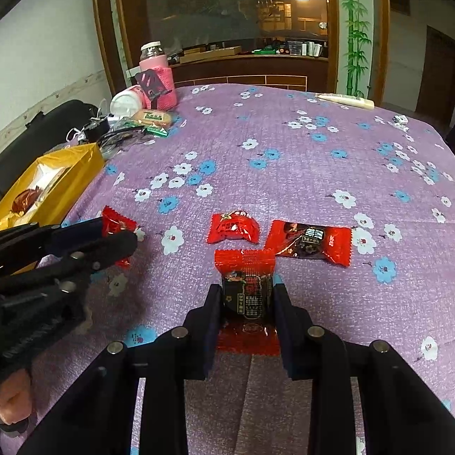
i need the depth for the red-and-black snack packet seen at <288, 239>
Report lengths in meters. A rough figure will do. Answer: 0.16 meters
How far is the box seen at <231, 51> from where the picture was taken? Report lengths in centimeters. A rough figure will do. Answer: 80 centimeters
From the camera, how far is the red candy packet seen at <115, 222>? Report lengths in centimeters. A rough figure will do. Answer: 13 centimeters
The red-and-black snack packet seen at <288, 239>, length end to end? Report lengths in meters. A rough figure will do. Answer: 0.06 meters
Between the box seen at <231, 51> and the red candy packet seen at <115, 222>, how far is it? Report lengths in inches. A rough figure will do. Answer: 44 inches
